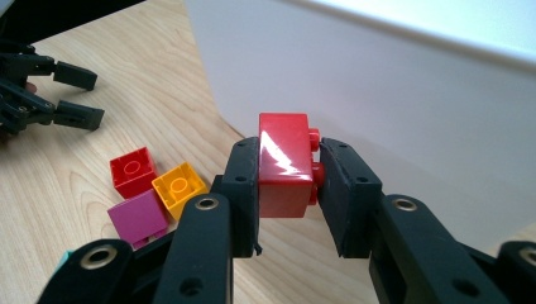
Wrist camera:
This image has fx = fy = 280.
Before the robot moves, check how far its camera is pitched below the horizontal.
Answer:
about 49 degrees
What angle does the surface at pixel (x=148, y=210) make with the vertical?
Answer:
about 47 degrees
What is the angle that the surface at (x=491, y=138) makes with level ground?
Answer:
about 87 degrees
